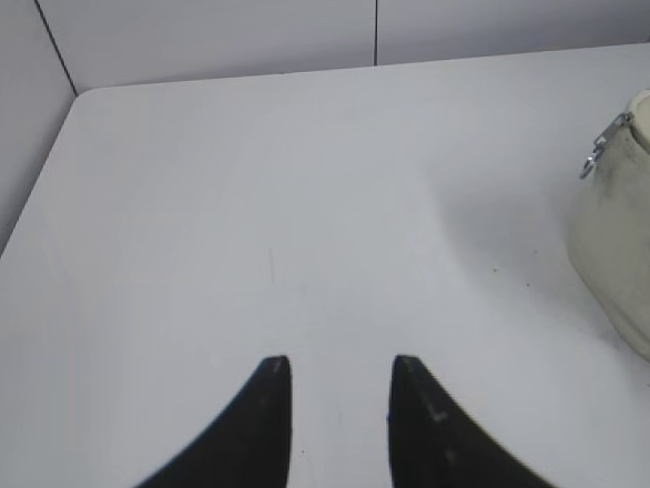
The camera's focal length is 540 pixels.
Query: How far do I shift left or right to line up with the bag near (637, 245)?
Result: 20.1 cm to the right.
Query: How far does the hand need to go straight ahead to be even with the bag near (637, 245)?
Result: About 23.9 cm.
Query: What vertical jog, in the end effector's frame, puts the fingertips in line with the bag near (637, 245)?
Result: 5.6 cm down.
